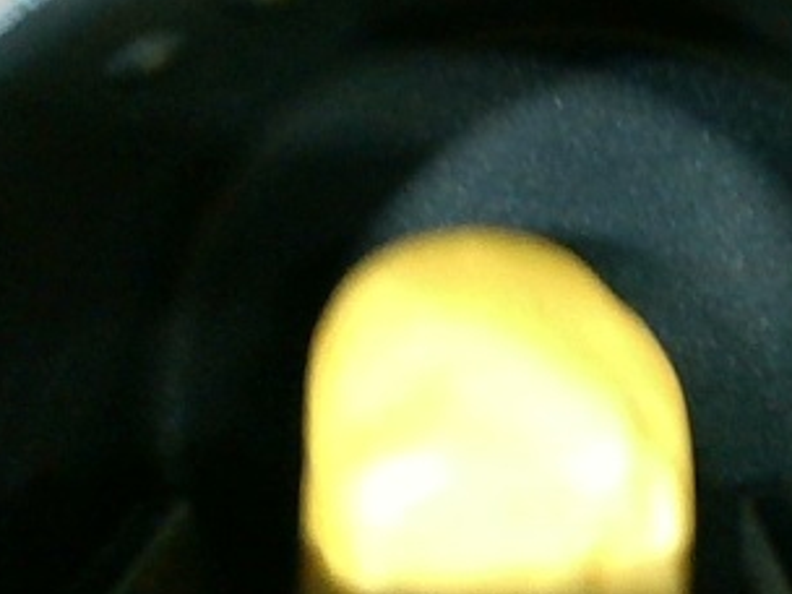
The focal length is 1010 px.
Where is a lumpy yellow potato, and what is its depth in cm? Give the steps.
Pixel: (493, 488)
Edges: (300, 495), (693, 515)
Span in the image = sqrt((693 - 300)^2 + (515 - 495)^2) = 394 px
Actual span: about 5.4 cm
Distance = focal length * actual span / span in the image = 1010 * 5.4 / 394 = 13.8 cm
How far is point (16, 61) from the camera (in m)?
0.104
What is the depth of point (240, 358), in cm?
17.0
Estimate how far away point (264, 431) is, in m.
0.170
